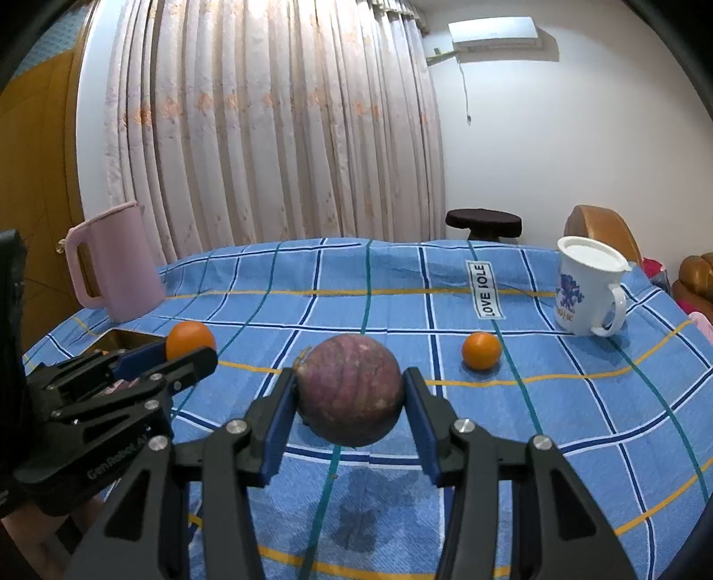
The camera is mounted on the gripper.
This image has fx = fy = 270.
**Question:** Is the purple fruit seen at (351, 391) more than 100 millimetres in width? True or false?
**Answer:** False

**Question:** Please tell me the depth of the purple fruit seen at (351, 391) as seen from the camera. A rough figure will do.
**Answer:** 96 millimetres

